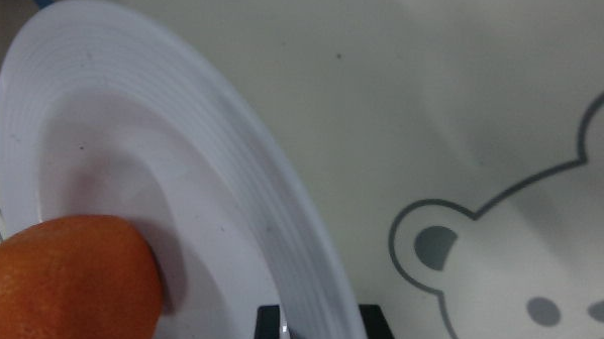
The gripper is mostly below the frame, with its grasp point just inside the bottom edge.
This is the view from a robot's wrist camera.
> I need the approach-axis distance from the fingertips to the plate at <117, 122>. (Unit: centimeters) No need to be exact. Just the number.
4
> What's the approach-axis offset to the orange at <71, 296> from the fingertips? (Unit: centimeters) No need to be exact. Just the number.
2
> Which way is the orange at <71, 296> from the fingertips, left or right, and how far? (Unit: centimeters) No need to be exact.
left: 9
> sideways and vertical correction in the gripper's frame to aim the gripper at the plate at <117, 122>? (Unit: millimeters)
left: 79; up: 71
